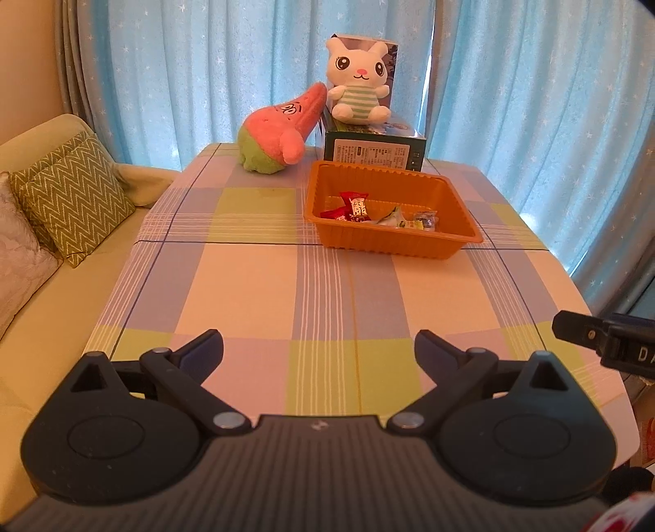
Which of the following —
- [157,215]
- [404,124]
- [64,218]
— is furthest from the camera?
[64,218]

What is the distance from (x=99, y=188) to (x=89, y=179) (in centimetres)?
5.6

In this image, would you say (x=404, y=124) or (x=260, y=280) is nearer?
(x=260, y=280)

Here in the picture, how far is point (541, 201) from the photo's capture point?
2.784ft

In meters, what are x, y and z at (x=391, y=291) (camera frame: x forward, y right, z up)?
(0.418, 0.102, -0.044)

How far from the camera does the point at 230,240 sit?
470 millimetres

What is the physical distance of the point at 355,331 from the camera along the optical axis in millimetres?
364

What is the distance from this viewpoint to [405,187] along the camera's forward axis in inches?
22.32

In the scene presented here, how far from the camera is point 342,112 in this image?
1.683ft

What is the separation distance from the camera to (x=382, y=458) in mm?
48

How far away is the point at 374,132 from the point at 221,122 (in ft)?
2.085

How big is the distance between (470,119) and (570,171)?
0.404 m

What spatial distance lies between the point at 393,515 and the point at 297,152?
59.8 cm

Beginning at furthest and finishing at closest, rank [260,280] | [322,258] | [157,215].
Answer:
1. [157,215]
2. [322,258]
3. [260,280]

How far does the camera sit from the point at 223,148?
2.467 ft

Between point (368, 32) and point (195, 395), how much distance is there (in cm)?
92.0

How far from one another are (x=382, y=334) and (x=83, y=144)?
119.6cm

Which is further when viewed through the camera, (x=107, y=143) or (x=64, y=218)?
(x=107, y=143)

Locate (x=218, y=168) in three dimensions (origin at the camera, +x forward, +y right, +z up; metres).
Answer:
(0.653, -0.229, 0.207)

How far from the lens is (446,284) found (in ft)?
1.420

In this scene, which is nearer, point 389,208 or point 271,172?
point 389,208

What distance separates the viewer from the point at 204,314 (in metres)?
0.364

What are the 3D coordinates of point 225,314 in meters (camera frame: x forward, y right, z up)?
(0.367, -0.117, -0.069)
